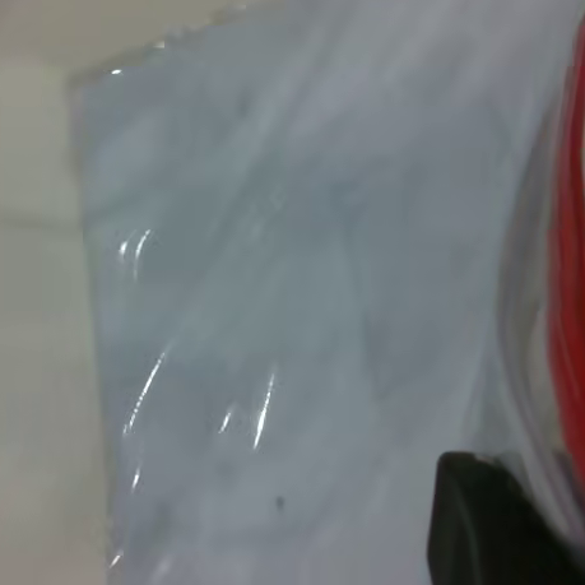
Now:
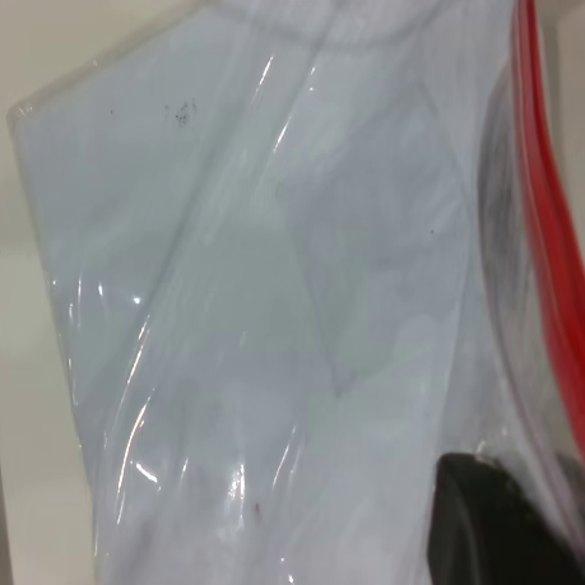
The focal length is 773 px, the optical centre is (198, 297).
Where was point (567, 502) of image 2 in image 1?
on the gripper
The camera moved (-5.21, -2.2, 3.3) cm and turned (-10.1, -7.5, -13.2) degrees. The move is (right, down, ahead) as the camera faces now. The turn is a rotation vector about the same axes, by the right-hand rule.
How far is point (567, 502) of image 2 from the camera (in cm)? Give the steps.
Match in image 1: it moves with the camera, so can't triangulate
Depth ≈ 12.2 cm
